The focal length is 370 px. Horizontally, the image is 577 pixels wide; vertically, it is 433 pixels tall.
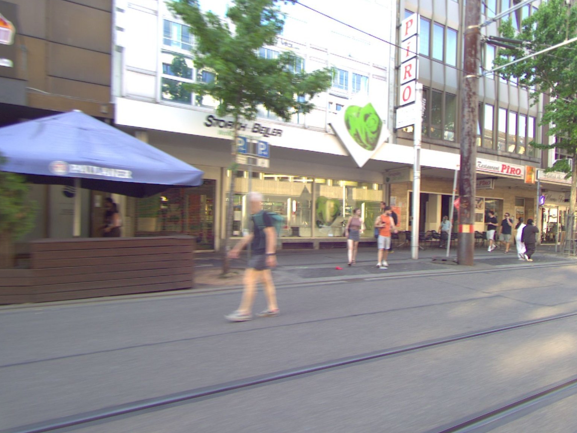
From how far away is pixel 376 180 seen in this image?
1632 centimetres

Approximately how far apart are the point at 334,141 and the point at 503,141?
1373cm

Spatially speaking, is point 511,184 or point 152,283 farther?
point 511,184

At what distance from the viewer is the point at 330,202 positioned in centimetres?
1520

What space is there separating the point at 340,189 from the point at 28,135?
11908mm

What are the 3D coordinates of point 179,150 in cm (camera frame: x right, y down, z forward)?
(-353, -207, 1240)

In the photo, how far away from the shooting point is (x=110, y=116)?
9.38 m

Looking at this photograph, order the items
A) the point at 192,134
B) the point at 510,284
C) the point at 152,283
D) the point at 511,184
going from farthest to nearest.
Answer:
1. the point at 511,184
2. the point at 192,134
3. the point at 510,284
4. the point at 152,283

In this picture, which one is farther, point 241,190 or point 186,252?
point 241,190

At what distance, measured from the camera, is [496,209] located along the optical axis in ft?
66.7

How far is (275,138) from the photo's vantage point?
10.8m

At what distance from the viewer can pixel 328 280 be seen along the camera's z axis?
8.17 m

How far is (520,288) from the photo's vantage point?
7813 mm

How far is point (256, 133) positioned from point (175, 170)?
3.52m

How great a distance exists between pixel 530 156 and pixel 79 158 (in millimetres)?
23248

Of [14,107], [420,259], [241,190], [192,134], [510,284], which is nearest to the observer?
[510,284]

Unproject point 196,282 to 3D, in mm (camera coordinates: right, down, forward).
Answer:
(-1829, 1271, 7533)

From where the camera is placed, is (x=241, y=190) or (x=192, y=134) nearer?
(x=192, y=134)

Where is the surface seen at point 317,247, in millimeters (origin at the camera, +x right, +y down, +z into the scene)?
(1169, 1159, 14420)

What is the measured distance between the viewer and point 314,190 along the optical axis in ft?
51.9

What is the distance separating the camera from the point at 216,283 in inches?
299

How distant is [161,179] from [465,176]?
9200mm

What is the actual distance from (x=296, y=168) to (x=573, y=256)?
1180 centimetres
